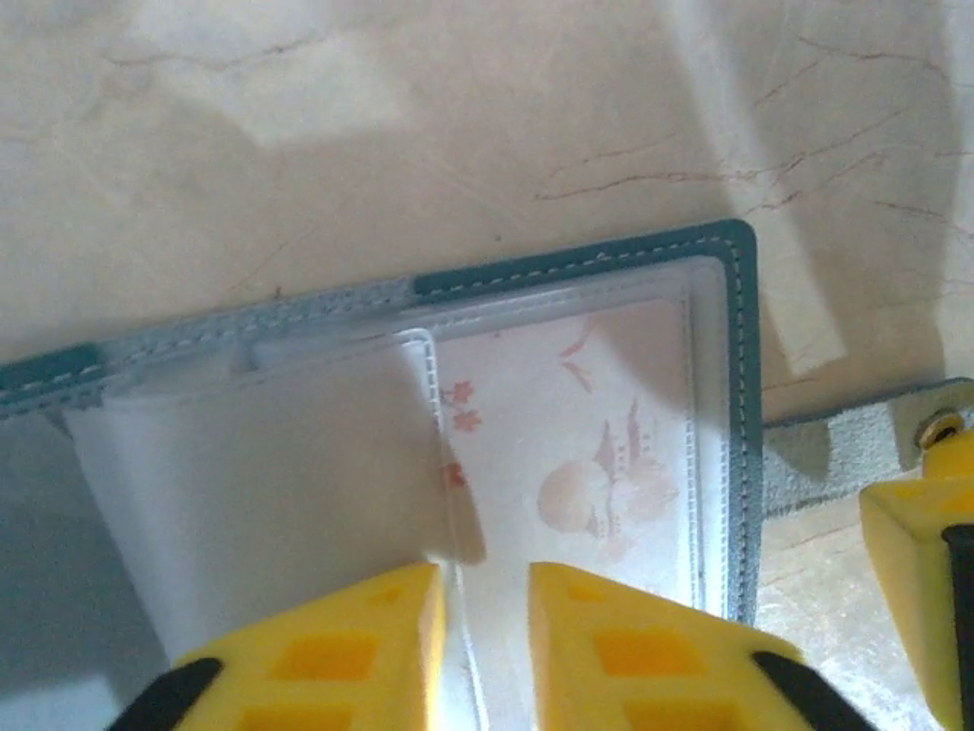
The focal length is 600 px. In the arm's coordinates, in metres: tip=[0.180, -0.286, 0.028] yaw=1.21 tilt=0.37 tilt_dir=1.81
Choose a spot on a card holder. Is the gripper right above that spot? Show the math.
Card holder: pixel (734, 381)
Spot straight below the gripper: (467, 563)
Gap right in the picture ≈ 0.052 m
Gap up in the picture ≈ 0.027 m
Picture right, in the arm's axes = (cos(yaw), sin(yaw)) = (cos(1.21), sin(1.21)) = (0.353, 0.936)
Picture up, in the arm's axes = (-sin(yaw), cos(yaw)) = (-0.936, 0.353)
Move = gap right × picture right + gap up × picture up = 0.052 × (0.353, 0.936) + 0.027 × (-0.936, 0.353) = (-0.007, 0.058) m
Target = tip + move = (0.180, -0.286) + (-0.007, 0.058) = (0.173, -0.228) m
Length of the move = √((-0.007)² + 0.058²) = 0.058 m
Lined up (within 0.02 m)? 0.058 ≥ 0.02, so no
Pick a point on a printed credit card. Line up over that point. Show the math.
Printed credit card: pixel (594, 442)
Spot straight below the gripper: (467, 563)
Gap right in the picture ≈ 0.023 m
Gap up in the picture ≈ 0.018 m
Picture right, in the arm's axes = (cos(yaw), sin(yaw)) = (cos(1.21), sin(1.21)) = (0.353, 0.936)
Picture up, in the arm's axes = (-sin(yaw), cos(yaw)) = (-0.936, 0.353)
Move = gap right × picture right + gap up × picture up = 0.023 × (0.353, 0.936) + 0.018 × (-0.936, 0.353) = (-0.009, 0.028) m
Target = tip + move = (0.180, -0.286) + (-0.009, 0.028) = (0.171, -0.258) m
Length of the move = √((-0.009)² + 0.028²) = 0.029 m
Lined up before moving (within 0.02 m)? 0.029 ≥ 0.02, so no
